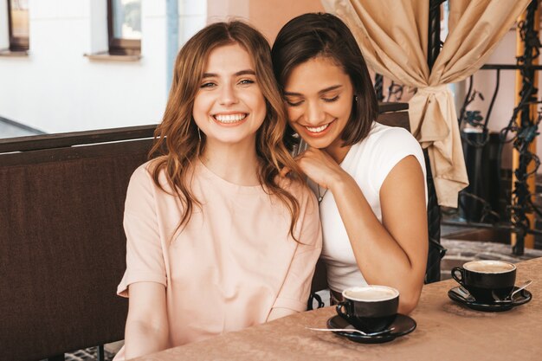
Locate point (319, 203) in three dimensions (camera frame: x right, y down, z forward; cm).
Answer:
(13, 6, 218)

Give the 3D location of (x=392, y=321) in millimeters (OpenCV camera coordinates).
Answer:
(215, 249, 1445)

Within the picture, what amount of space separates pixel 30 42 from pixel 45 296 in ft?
25.7

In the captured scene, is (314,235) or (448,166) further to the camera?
(448,166)

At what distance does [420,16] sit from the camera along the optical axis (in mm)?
3033

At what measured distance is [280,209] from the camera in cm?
202

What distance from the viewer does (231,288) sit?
6.27ft

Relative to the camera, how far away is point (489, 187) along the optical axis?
6.45 m

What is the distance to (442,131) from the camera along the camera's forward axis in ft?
9.76

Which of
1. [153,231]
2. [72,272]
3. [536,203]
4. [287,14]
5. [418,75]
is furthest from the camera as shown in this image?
[536,203]

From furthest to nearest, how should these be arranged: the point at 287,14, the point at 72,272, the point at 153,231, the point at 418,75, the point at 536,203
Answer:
the point at 536,203 > the point at 287,14 > the point at 418,75 > the point at 72,272 > the point at 153,231

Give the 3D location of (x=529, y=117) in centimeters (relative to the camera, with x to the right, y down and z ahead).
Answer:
(159, -39, 502)

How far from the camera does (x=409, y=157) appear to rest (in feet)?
6.79

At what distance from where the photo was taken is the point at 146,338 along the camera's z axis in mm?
1754

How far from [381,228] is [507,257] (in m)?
3.41

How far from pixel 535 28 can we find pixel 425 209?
3.33 meters

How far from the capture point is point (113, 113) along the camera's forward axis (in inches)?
320

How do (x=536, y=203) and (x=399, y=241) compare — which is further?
(x=536, y=203)

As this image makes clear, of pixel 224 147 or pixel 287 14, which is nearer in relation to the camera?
pixel 224 147

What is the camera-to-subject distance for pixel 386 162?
6.80 feet

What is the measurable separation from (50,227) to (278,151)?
66cm

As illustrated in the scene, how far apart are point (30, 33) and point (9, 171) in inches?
305

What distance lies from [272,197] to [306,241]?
5.4 inches
